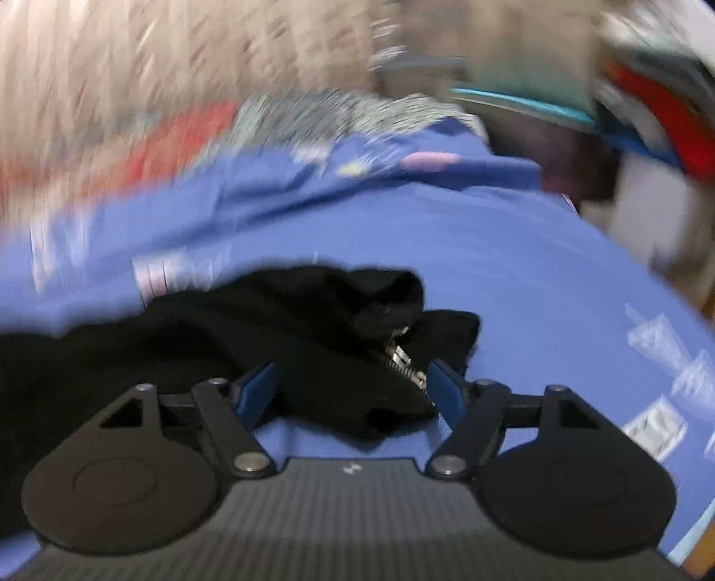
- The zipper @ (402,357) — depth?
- 17.2 centimetres.
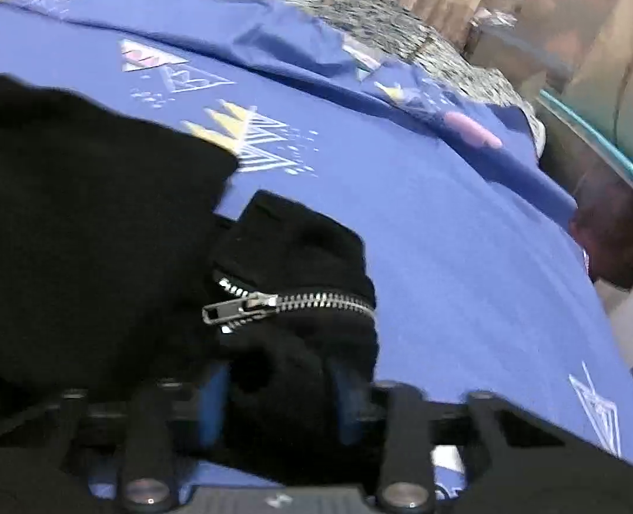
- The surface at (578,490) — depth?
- 5.1 centimetres.
